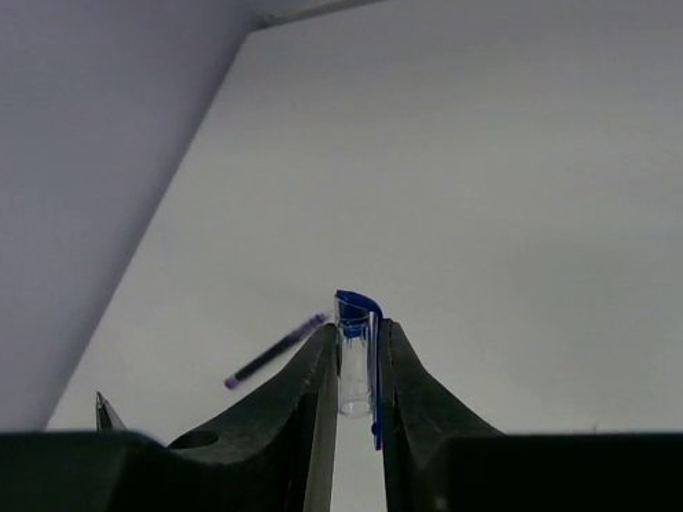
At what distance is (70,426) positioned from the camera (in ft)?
2.019

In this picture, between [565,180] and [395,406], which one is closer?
[395,406]

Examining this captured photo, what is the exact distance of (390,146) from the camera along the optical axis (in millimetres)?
497

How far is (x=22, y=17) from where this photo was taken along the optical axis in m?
0.614

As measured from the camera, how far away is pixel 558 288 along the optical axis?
1.103ft

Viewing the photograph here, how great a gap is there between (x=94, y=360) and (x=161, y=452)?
2.218 ft

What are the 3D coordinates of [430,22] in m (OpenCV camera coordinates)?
(0.090, -0.235, 0.545)

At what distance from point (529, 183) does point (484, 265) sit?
0.069 m

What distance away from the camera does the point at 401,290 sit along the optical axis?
41.4 centimetres

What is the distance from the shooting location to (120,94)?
2.281ft

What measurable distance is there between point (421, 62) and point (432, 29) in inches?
1.66

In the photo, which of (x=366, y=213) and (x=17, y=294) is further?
(x=17, y=294)

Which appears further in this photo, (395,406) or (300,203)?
(300,203)

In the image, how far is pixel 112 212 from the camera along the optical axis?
2.310ft

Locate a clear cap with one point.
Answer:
[356, 326]

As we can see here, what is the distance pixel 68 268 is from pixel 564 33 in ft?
1.962

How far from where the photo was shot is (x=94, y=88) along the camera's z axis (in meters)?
0.673

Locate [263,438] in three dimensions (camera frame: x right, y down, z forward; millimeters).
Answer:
(-11, 25, 75)
